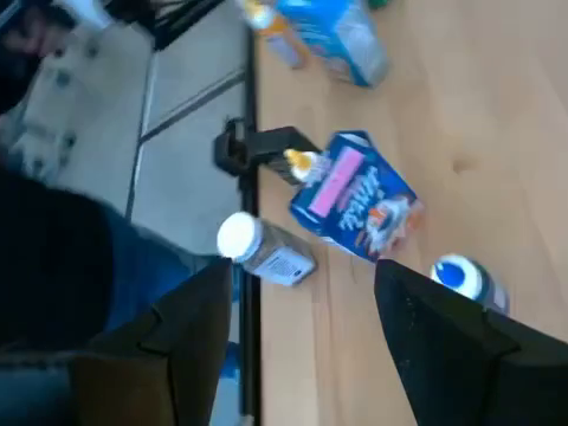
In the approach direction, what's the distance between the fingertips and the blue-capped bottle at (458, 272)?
Approximately 11 cm.
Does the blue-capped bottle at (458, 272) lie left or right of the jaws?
From what I can see, right.
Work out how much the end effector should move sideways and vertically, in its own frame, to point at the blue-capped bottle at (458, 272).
Shift 10 cm to the right and 6 cm down.
